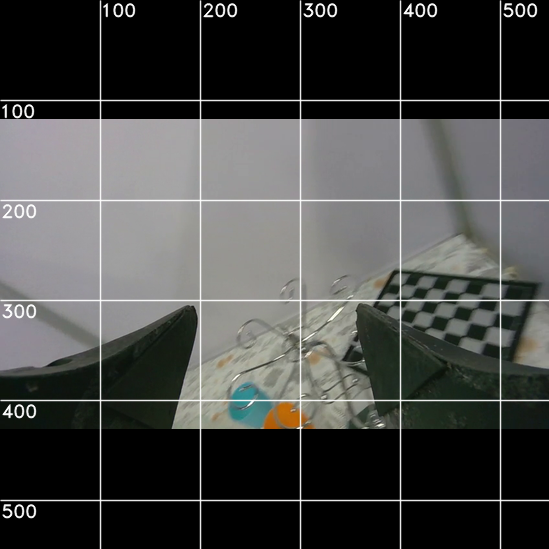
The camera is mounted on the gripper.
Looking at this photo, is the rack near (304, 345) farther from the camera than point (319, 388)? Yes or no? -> Yes.
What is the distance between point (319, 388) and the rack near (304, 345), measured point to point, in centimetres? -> 15.7
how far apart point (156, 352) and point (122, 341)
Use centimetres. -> 1.3
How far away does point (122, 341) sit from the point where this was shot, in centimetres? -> 9.3
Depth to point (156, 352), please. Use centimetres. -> 10.2
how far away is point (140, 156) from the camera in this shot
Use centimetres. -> 62.6
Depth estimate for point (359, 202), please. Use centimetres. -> 72.2
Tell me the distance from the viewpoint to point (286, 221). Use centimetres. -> 74.3
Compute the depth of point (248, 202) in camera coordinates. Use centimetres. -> 70.6
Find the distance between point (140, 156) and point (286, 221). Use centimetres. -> 37.2
